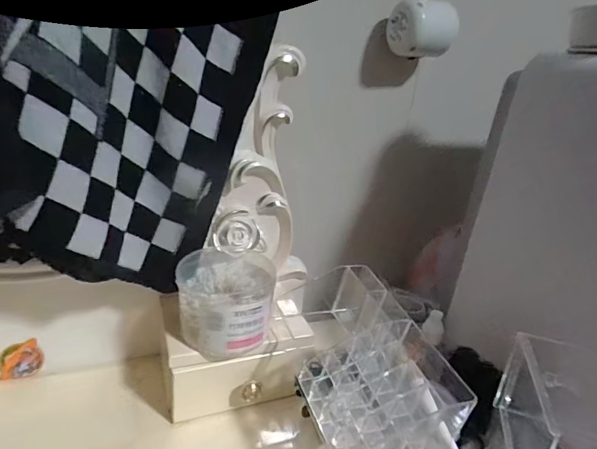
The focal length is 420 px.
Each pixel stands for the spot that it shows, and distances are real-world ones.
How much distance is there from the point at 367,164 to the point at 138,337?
1.414ft

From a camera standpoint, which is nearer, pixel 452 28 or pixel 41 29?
pixel 41 29

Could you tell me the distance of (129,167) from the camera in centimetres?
43.9

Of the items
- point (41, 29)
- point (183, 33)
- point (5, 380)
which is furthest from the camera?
point (5, 380)

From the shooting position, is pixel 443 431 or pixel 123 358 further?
pixel 123 358

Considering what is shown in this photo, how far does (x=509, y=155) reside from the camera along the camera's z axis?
0.53m

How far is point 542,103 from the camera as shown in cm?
49.9

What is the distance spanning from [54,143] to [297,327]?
34.1 cm

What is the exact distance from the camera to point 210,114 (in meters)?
0.45

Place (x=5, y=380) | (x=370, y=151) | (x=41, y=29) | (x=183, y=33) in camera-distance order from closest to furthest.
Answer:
(x=41, y=29)
(x=183, y=33)
(x=5, y=380)
(x=370, y=151)

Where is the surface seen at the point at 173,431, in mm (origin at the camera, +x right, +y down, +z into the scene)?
(-144, 238, 475)

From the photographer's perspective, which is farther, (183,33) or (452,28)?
(452,28)

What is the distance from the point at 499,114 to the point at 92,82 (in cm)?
48.3

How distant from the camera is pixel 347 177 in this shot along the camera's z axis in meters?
0.70

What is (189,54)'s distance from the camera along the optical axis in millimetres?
415

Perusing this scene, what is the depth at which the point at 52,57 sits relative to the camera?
0.34 m

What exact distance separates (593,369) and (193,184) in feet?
1.45

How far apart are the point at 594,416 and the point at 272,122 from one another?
468 mm

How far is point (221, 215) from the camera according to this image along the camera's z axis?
21.84 inches

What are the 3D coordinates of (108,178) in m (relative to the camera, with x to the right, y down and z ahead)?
(-0.190, -0.046, 0.416)

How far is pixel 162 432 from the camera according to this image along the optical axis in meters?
0.47

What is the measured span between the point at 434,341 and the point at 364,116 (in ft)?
1.13

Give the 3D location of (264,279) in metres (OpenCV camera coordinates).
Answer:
(-0.042, 0.069, 0.522)
